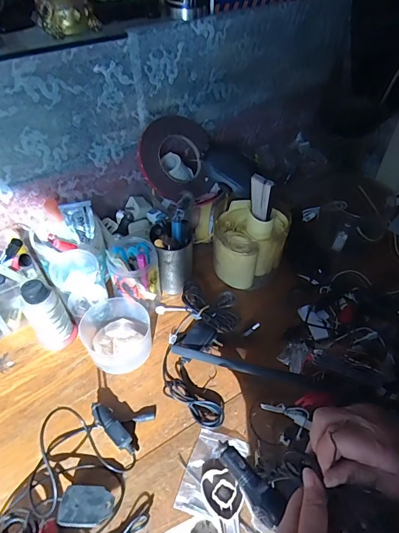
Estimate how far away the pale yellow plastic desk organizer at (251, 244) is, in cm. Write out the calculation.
Endpoints: (249, 199), (249, 289)
True span ≈ 15.7 cm
Span in pixels = 289 - 199 = 90 px
Focal length ≈ 380 px
Distance = focal length · true span / span in pixels = 380 · 15.7 / 90 = 66.3 cm
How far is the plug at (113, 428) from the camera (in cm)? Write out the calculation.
Endpoints: (92, 405), (134, 453)
True span ≈ 8.5 cm
Span in pixels = √((134 - 92)² + (453 - 405)²) = 64 px
Distance = focal length · true span / span in pixels = 380 · 8.5 / 64 = 50.5 cm
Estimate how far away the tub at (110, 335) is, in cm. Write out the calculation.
Endpoints: (115, 297), (115, 375)
True span ≈ 11.7 cm
Span in pixels = 375 - 297 = 78 px
Distance = focal length · true span / span in pixels = 380 · 11.7 / 78 = 57.0 cm
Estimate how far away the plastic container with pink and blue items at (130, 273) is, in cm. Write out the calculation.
Endpoints: (147, 240), (148, 309)
True span ≈ 10.9 cm
Span in pixels = √((148 - 147)² + (309 - 240)²) = 69 px
Distance = focal length · true span / span in pixels = 380 · 10.9 / 69 = 60.0 cm
